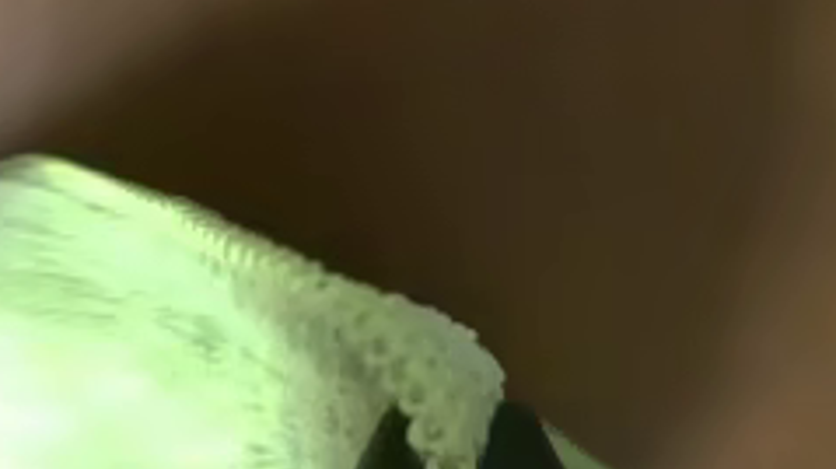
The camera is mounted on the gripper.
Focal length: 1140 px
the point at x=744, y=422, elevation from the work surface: 0 millimetres
